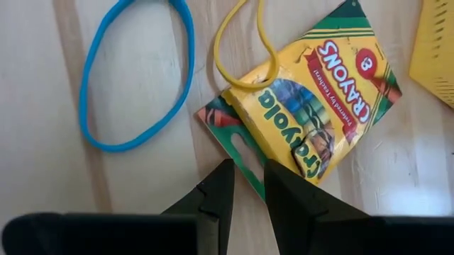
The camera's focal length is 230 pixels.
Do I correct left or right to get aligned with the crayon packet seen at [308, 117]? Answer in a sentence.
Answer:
Pretty sure it's right.
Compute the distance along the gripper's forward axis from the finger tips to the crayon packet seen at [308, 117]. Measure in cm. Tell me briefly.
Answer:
About 1.0 cm along the axis.
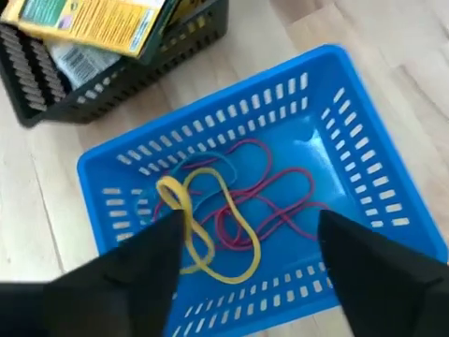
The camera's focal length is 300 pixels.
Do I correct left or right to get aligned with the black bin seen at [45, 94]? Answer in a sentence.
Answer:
Pretty sure it's left.
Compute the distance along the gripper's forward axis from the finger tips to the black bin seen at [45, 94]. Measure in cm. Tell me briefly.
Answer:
About 12.1 cm along the axis.
